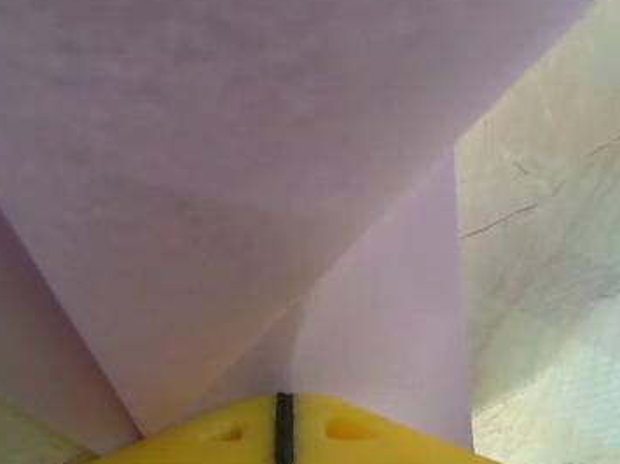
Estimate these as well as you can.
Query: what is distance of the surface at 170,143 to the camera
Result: Approx. 6.7 cm
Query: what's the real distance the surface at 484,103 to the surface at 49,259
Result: Approx. 6.9 cm
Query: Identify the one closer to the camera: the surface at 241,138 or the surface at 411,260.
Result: The surface at 241,138
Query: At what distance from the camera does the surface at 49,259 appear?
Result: Approx. 6.3 cm
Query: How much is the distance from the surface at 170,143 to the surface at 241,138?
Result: Approx. 0.9 cm
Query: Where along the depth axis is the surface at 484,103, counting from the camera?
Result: Approx. 10.4 cm
